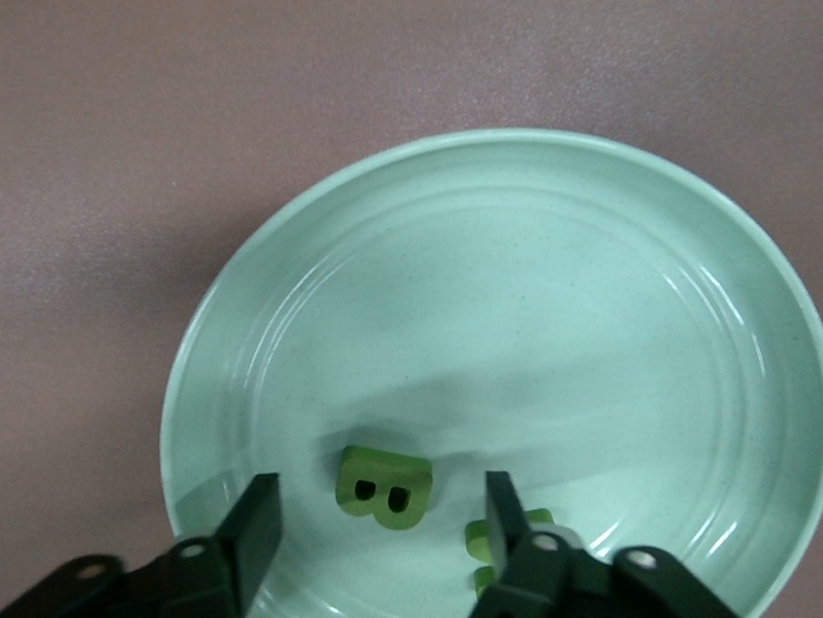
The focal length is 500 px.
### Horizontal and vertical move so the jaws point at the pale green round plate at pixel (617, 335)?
right 7.6 cm; up 5.2 cm

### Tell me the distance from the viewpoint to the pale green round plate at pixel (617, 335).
approx. 15.8 cm

